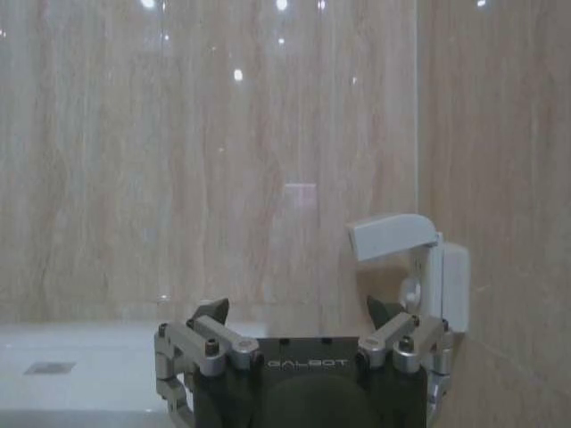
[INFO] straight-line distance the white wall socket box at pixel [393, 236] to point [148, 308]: 42.4 centimeters
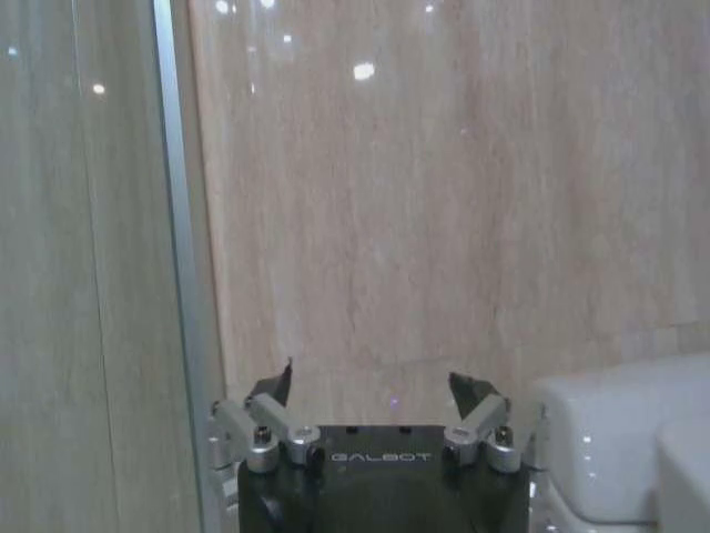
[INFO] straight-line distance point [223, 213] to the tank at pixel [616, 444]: 43.4 centimeters
